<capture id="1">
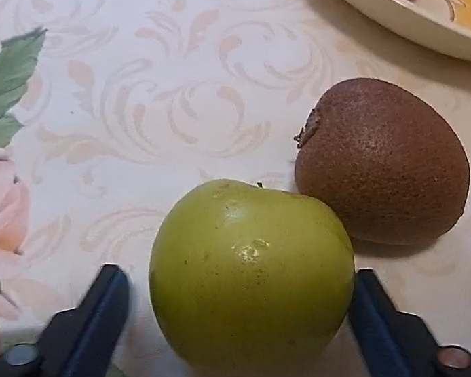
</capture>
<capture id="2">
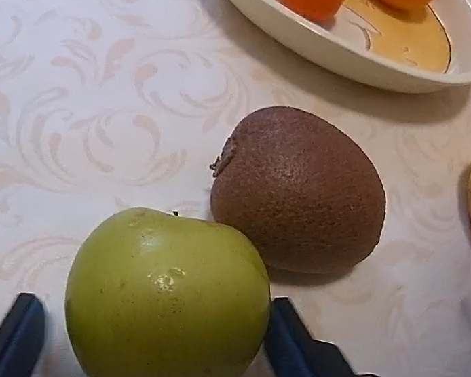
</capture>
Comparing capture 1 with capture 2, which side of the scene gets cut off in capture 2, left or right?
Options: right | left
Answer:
left
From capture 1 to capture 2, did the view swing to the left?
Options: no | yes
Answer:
no
